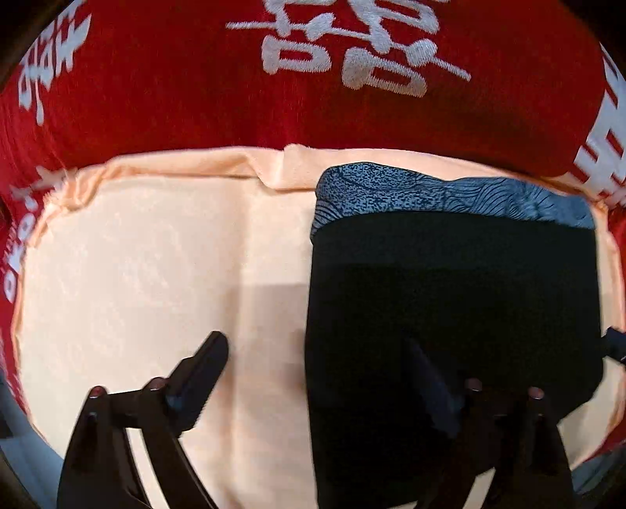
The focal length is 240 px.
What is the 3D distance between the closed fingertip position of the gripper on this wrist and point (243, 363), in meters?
0.090

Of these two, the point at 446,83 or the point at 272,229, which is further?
the point at 272,229

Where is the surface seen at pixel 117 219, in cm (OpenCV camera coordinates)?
(-22.6, -5.4, 20.5)

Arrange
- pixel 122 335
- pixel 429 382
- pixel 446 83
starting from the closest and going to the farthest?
pixel 429 382
pixel 446 83
pixel 122 335

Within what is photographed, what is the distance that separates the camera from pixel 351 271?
12.0 centimetres

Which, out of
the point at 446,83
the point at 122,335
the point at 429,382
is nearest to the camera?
the point at 429,382

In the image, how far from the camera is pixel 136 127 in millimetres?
172

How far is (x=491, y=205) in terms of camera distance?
11.9 cm

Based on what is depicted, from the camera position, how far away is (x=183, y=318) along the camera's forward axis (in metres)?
0.186

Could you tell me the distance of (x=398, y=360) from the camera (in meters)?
0.101

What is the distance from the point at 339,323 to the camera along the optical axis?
0.375 ft

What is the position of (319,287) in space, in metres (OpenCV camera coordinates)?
(0.003, 0.011, 0.128)

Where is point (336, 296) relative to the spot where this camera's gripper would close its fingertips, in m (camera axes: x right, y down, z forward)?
(0.012, -0.020, -0.011)

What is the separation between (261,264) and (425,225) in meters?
0.138

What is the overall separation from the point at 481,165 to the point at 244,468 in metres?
0.391

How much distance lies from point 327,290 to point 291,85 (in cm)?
16.5

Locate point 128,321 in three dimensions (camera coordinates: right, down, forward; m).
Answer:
(-0.180, 0.054, 0.179)

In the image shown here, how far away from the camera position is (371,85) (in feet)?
0.480

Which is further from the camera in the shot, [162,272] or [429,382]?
[162,272]

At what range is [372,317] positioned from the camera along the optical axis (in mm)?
110

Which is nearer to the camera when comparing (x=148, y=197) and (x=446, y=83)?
(x=446, y=83)

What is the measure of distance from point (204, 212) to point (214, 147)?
0.070 metres

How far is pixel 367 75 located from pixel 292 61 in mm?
58

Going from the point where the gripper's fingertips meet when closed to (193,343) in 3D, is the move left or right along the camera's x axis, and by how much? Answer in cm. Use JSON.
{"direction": "left", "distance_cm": 10.3}

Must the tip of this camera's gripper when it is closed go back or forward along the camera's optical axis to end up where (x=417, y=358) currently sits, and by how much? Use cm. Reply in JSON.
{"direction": "back", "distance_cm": 4.5}

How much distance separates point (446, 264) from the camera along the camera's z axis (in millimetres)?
112

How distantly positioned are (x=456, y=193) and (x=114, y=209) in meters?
0.337
